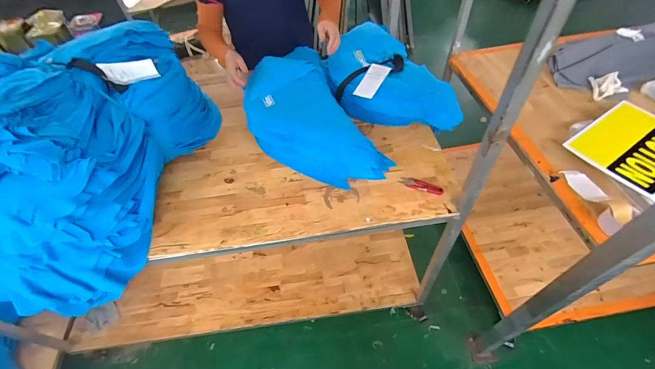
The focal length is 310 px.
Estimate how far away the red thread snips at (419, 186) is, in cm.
86.0
